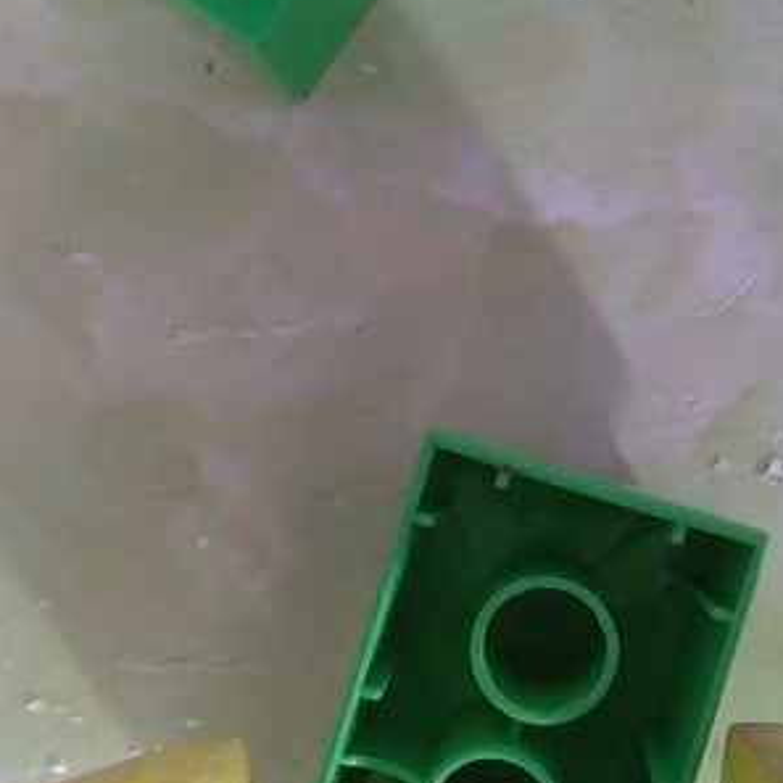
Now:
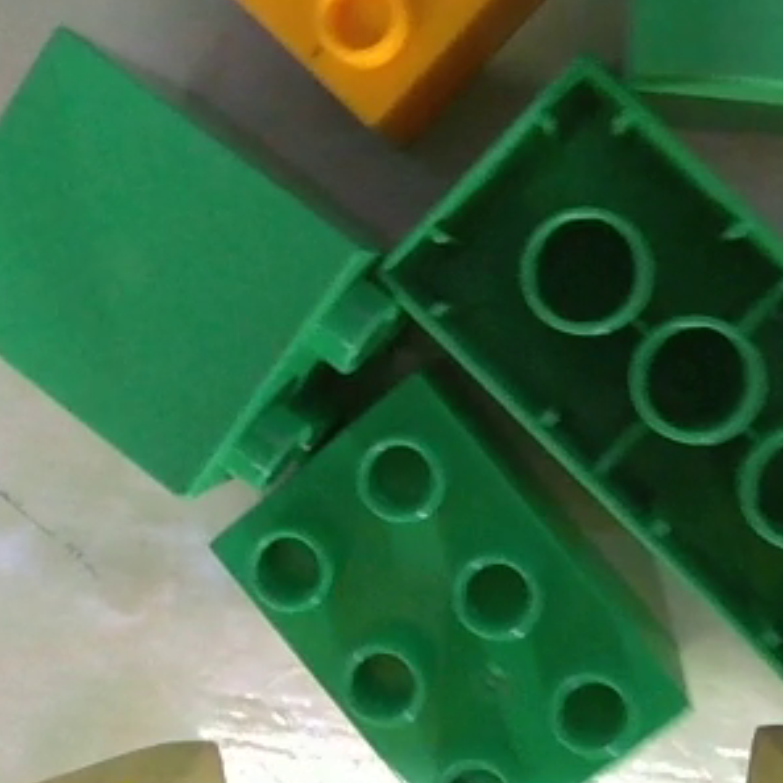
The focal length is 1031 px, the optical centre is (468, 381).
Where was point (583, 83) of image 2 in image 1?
out of view
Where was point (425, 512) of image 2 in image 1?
out of view
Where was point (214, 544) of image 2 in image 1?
out of view
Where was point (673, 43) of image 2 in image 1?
out of view
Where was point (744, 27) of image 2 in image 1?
out of view
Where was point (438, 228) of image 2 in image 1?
out of view
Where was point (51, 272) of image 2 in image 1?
out of view
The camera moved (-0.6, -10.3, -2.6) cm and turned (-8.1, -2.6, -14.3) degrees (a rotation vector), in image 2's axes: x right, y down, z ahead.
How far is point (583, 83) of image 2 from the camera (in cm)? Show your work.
Same point in image 1: out of view, so can't triangulate
Depth by eye ≈ 10.5 cm
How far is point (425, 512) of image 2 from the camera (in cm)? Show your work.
Same point in image 1: out of view, so can't triangulate
Depth by eye ≈ 10.9 cm
